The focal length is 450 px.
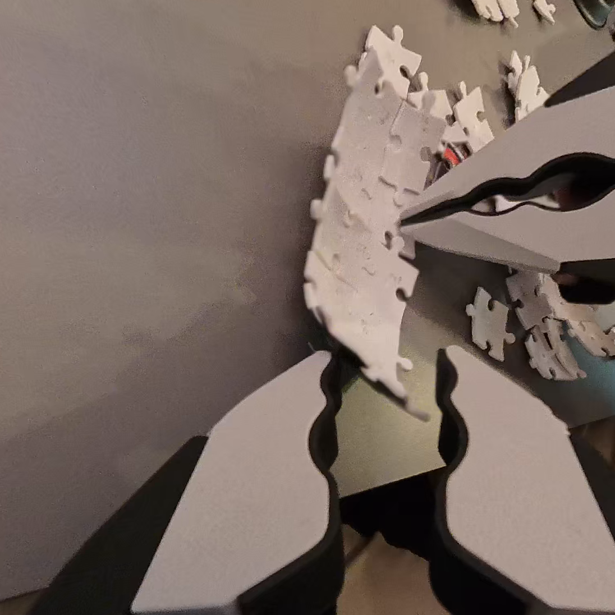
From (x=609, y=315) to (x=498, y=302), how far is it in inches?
5.73

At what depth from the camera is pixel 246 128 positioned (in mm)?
168

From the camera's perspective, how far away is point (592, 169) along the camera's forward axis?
0.166 metres

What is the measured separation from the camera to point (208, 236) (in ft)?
0.495

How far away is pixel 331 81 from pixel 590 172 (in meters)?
0.106

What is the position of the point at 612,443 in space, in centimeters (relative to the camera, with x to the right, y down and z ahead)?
(26.6, 11.7, 33.9)

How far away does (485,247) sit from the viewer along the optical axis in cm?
17.2

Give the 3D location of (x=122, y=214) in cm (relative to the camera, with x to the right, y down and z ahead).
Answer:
(-4.8, -2.3, 14.0)

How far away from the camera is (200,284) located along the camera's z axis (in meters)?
0.145

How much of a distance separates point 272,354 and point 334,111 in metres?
0.101

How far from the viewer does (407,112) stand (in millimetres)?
194

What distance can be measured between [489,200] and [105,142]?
0.164 m

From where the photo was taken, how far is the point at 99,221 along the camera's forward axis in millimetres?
136

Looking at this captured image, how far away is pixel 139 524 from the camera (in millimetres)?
75

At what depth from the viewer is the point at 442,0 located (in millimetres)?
253

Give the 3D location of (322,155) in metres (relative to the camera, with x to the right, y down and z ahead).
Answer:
(0.008, -0.054, 0.184)
